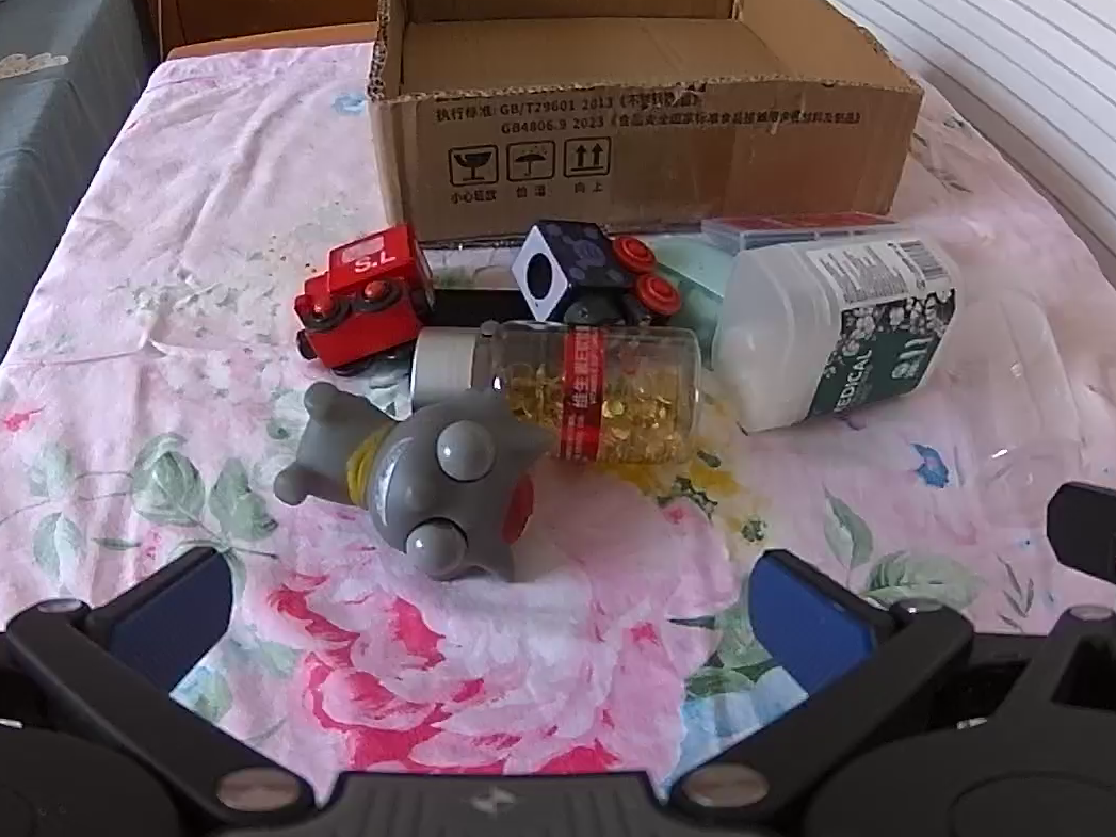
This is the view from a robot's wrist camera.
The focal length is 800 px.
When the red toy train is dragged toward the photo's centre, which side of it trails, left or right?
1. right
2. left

2

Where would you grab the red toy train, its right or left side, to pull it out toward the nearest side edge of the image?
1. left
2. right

1

